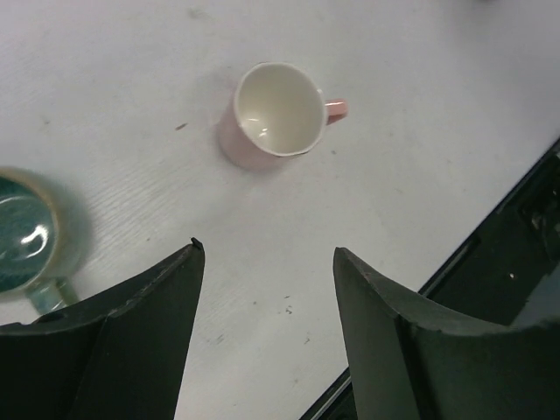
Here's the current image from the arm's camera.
If the pink mug @ (276,115) were knocked directly away from the teal mug @ (44,231), would it slide toward the right or left edge of the picture?
=> right
With the camera turning leftward, would whatever is at the centre of the current view leave the shot earlier or later than the teal mug @ (44,231)?
=> earlier
